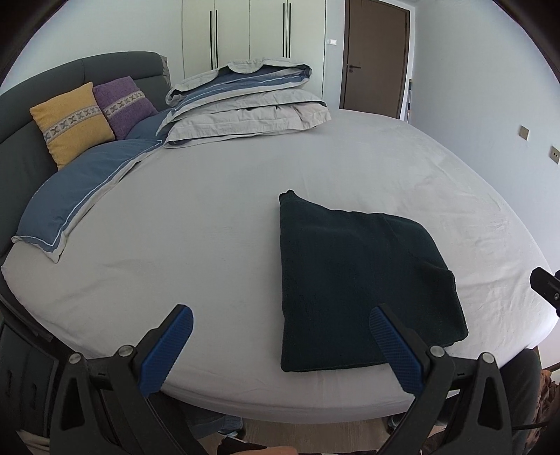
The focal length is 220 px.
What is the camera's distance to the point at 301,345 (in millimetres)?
198

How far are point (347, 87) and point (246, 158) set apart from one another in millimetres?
2648

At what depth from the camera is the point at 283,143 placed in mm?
708

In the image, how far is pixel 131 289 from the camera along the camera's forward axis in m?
0.282

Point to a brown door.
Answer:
(376, 56)

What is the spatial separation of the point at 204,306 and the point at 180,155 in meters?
0.625

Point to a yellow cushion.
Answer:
(70, 123)

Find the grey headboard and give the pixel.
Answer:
(21, 154)

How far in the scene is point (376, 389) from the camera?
0.186 m

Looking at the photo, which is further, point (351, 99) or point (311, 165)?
point (351, 99)

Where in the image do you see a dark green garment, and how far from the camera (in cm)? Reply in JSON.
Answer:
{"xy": [357, 280], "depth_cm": 26.0}

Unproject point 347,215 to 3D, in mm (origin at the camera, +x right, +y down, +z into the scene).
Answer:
(121, -46, 375)

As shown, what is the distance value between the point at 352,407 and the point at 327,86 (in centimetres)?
292.7

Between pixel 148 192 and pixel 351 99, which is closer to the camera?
pixel 148 192

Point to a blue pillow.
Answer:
[88,189]

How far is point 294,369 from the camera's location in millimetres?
185

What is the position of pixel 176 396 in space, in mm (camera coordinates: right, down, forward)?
(-140, 211, 207)

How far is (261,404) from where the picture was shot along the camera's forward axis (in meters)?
0.190

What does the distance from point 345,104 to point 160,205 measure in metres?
2.948

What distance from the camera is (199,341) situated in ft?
0.768

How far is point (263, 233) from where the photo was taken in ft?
1.226

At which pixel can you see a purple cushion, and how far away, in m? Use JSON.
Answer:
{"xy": [123, 102], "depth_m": 0.770}

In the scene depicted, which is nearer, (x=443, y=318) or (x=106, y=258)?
(x=443, y=318)
